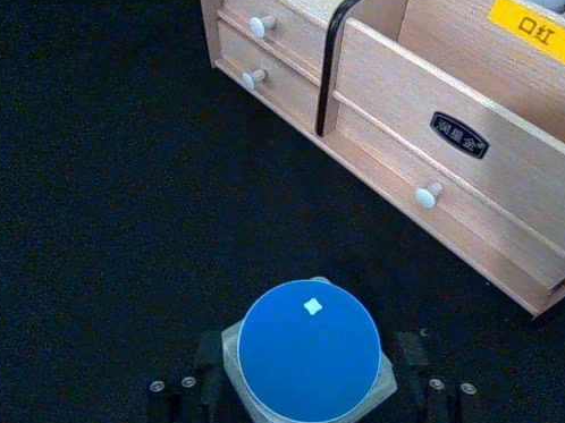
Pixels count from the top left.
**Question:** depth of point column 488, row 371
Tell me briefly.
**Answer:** About 21.8 centimeters from the camera.

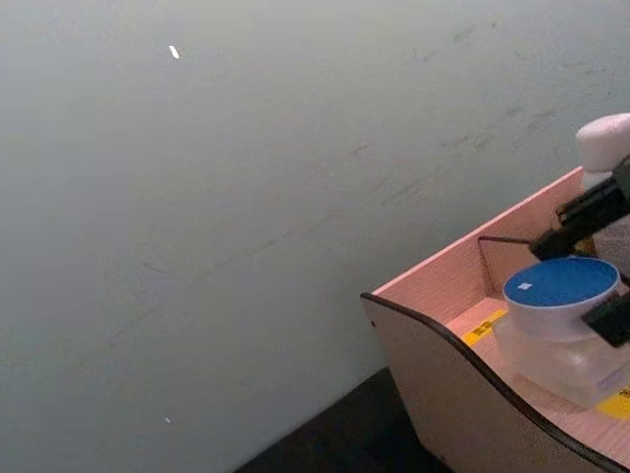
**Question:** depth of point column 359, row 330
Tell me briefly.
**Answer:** About 44.3 centimeters from the camera.

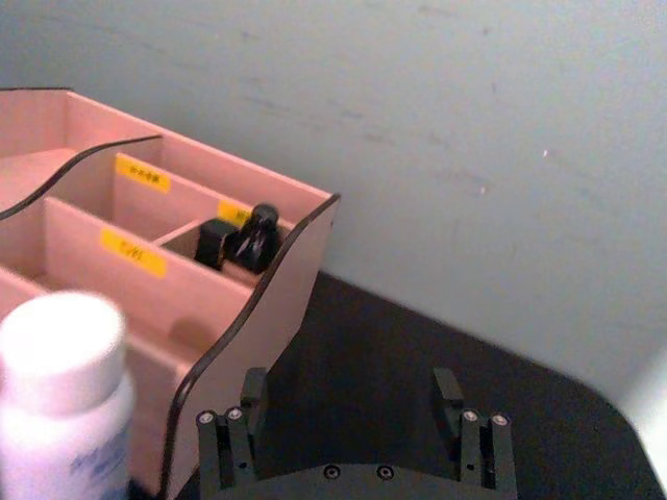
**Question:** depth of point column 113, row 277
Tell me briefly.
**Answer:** About 26.9 centimeters from the camera.

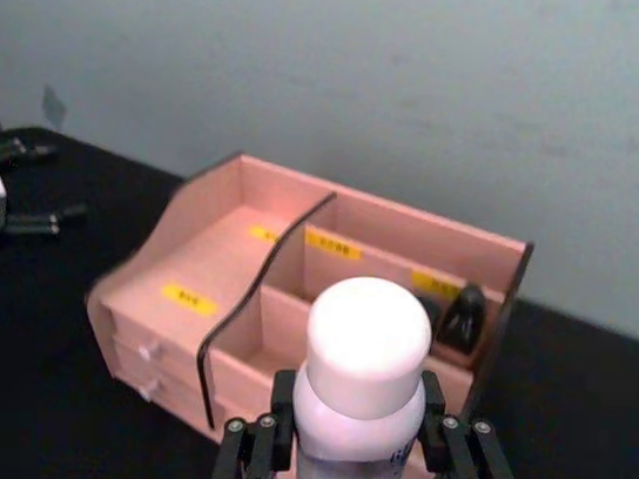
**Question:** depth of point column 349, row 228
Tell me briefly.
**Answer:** About 41.3 centimeters from the camera.

